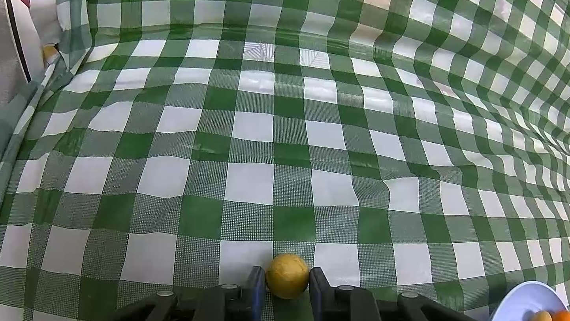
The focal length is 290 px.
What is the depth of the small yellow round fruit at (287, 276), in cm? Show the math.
Real size ≈ 2.4 cm
Endpoints: (287, 253), (287, 299)
Size in the image = 299 − 253 = 46 px
Depth = focal length × real size / size in the image = 290 × 2.4 / 46 = 15.1 cm
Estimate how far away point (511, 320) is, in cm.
18.6
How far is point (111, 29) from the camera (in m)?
0.247
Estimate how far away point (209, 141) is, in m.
0.211
